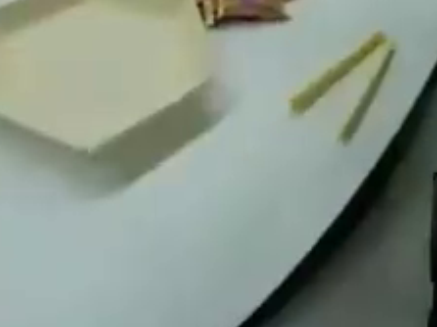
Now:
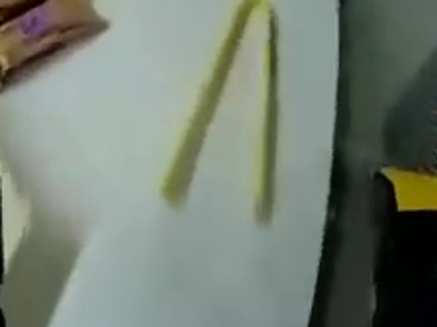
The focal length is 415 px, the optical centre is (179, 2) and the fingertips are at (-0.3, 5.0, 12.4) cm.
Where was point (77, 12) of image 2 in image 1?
[274, 5]
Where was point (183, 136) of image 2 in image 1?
[315, 82]
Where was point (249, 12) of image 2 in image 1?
[379, 43]
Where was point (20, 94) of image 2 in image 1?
[222, 33]
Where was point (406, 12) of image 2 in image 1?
out of view
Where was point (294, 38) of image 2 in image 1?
[401, 65]
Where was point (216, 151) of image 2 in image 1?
[331, 98]
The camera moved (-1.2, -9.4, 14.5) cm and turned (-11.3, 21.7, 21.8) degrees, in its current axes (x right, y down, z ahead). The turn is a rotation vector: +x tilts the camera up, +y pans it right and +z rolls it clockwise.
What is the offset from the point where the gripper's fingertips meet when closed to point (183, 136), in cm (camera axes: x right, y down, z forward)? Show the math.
In image 1: (315, 82)
Lens distortion: small
With the camera's turn undone = (315, 82) rotated by (11.3, -21.7, -21.8) degrees = (159, -26)
Disparity in y = -26 - 136 = -162 px
Pixels from centre = -26 - 2 = -28 px
Depth = (focal length × move down - pixels from centre × move ahead) / disparity = (415 × (-9.4) - (-28) × 14.5) / (-162) = (-3901 - (-406)) / (-162) = -3495 / (-162) = 21.6 cm
Right of the camera ≈ 0.2 cm
Down from the camera ≈ 7.2 cm
Offset = (right, down, depth) - fingertips = (0.2, 7.2, 21.6) - (-0.3, 5.0, 12.4) = (0.5, 2.2, 9.2) cm
Between the fingers? no
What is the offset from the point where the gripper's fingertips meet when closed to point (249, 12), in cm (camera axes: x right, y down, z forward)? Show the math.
In image 1: (379, 43)
Lens distortion: large, but it has little effect on this depth
With the camera's turn undone = (379, 43) rotated by (11.3, -21.7, -21.8) degrees = (199, -81)
Disparity in y = -81 - 12 = -93 px
Pixels from centre = -81 - 2 = -83 px
Depth = (focal length × move down - pixels from centre × move ahead) / disparity = (415 × (-9.4) - (-83) × 14.5) / (-93) = (-3901 - (-1203.5)) / (-93) = -2697.5 / (-93) = 29.0 cm
Right of the camera = (x - centre x) × depth / focal length = (249 - 179) × 29.0 / 415 = 4.9 cm
Down from the camera = (y - centre y) × depth / focal length = (12 - 2) × 29.0 / 415 = 0.7 cm
Offset = (right, down, depth) - fingertips = (4.9, 0.7, 29.0) - (-0.3, 5.0, 12.4) = (5.2, -4.3, 16.6) cm
Between the fingers? no
